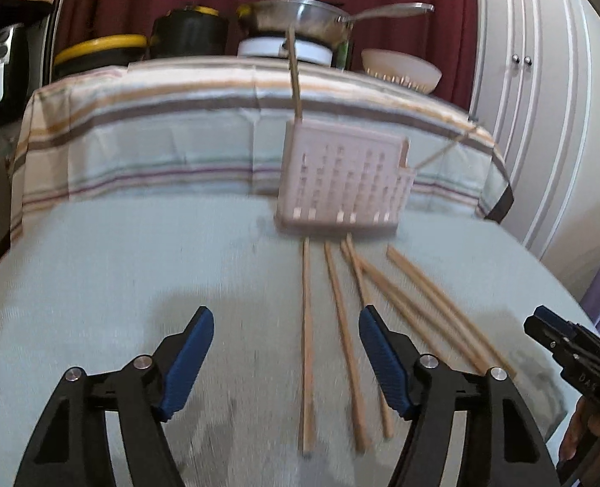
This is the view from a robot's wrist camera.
> is the spot at pixel (201, 173) further away than 37 centimetres from cam
(yes/no)
yes
> Can you tell how far the spot at pixel (276, 77) is from the camera in centimetres? Round it.
Maybe 42 centimetres.
> What's the depth to the spot at pixel (101, 237) in centimetres? Round it.
Roughly 26 centimetres.
> I'd like the distance from the camera to the spot at pixel (363, 300). Answer in centimetres. Round it.
It's roughly 24 centimetres from the lens.
> How far into the scene is the spot at pixel (349, 205), counting from the camera in centimetres? Round it.
It's 33 centimetres away.
> What depth does the camera see the spot at pixel (322, 344) at in centimetres? Round it.
It's roughly 20 centimetres from the lens.
> What's the range from the camera to the spot at pixel (353, 221) in centimetres? Round it.
34 centimetres from the camera.
